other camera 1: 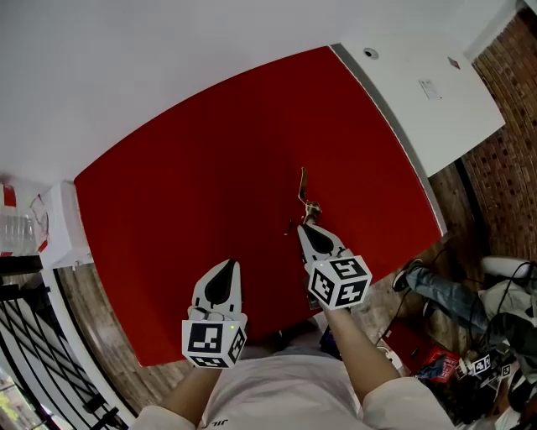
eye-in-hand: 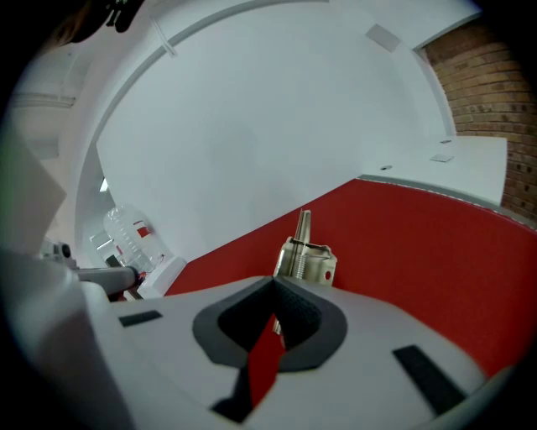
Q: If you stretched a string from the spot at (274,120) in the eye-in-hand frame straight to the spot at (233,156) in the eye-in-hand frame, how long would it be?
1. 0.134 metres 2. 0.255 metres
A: 2
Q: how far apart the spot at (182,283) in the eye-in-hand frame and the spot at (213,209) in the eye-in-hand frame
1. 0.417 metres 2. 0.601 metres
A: 1
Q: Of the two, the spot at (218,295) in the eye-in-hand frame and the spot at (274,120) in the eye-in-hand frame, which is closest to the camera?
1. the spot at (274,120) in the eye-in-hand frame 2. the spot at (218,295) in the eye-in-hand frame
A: 2
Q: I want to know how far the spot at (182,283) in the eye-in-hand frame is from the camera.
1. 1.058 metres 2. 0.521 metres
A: 2
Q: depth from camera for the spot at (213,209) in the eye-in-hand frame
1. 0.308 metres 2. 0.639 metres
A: 2
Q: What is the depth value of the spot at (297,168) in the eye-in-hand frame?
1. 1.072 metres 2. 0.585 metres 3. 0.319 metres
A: 2
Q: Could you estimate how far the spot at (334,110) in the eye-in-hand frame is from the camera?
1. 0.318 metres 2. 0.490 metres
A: 2
